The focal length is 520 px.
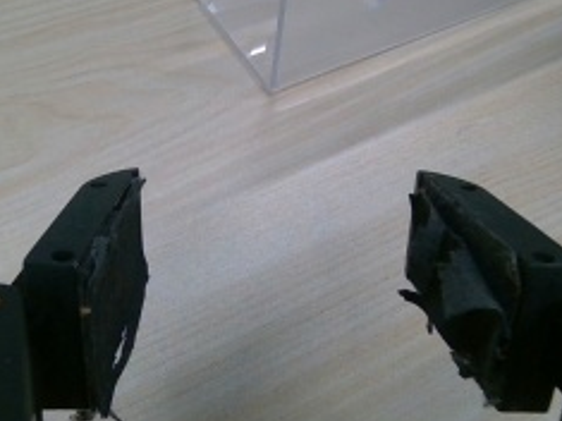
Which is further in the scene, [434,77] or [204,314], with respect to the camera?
[434,77]

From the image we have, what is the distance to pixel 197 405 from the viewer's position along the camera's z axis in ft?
0.449

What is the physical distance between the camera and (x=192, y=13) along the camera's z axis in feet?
0.703

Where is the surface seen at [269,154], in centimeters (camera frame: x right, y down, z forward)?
(-0.5, -2.0, 18.0)

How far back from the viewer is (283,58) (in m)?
0.178

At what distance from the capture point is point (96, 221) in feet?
0.258

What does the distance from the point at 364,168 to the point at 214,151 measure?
0.171 ft

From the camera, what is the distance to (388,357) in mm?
149

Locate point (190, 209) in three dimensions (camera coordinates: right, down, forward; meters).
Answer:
(-0.030, -0.001, 0.166)

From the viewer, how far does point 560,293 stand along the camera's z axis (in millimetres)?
74

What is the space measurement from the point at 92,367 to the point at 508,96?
18.7cm

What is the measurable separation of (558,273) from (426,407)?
0.083 metres

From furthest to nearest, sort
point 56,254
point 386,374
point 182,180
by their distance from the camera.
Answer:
point 182,180 → point 386,374 → point 56,254

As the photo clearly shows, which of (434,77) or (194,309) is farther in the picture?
(434,77)

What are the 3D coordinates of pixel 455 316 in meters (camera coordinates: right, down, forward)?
(0.027, 0.016, 0.083)

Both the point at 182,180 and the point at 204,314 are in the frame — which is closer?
the point at 204,314

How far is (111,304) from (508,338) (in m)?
0.058

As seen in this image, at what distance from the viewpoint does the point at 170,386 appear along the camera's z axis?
0.138 metres

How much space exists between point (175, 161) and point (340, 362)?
0.273 feet

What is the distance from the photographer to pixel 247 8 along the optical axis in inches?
8.53

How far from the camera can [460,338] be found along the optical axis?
8.5cm

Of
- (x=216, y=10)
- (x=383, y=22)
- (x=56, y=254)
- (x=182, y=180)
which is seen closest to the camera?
(x=56, y=254)

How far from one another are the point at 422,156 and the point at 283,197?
53 millimetres
